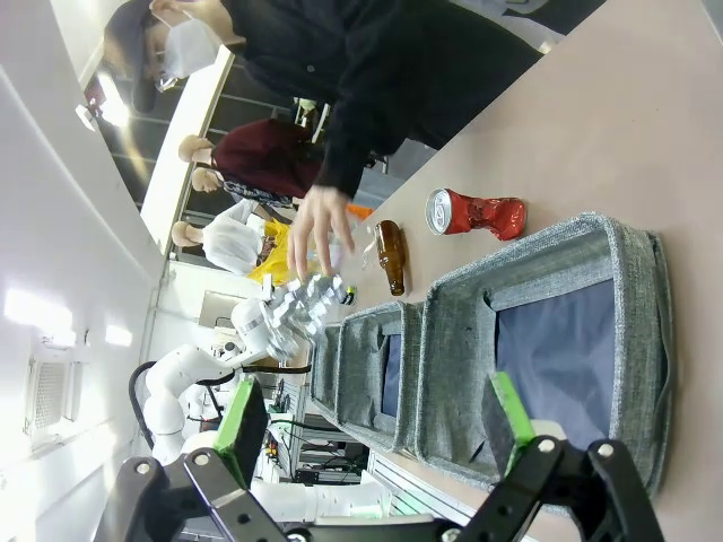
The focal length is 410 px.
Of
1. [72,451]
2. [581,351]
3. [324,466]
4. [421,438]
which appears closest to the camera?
[581,351]

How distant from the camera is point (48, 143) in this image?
185.7cm

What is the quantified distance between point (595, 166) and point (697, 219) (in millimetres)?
141

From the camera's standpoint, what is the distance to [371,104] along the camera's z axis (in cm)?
56.3

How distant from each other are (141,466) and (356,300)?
40.53 inches

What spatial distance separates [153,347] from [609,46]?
621.8 cm

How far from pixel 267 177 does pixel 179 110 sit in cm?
448.2

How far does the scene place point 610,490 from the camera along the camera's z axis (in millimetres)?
75

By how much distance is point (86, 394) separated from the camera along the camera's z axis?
3.072 meters

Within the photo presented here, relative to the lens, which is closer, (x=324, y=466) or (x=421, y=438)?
(x=421, y=438)

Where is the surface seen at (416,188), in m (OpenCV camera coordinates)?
(0.111, -0.195, 0.838)

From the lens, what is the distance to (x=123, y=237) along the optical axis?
3696 millimetres

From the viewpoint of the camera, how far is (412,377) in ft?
1.777

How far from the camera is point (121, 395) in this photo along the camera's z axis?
13.911 feet

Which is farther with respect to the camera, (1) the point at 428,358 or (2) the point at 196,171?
(2) the point at 196,171

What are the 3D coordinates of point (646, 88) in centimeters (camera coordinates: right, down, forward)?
(27.5, -18.7, 30.0)

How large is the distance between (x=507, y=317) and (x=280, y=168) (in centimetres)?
183.5

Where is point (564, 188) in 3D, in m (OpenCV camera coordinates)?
(0.226, -0.105, 0.415)

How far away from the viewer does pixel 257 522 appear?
0.246ft

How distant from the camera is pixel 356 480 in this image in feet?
7.774

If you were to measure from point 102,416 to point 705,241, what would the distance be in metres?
4.659

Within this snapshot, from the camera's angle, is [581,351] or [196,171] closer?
[581,351]

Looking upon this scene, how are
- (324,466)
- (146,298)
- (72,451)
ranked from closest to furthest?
(324,466), (72,451), (146,298)
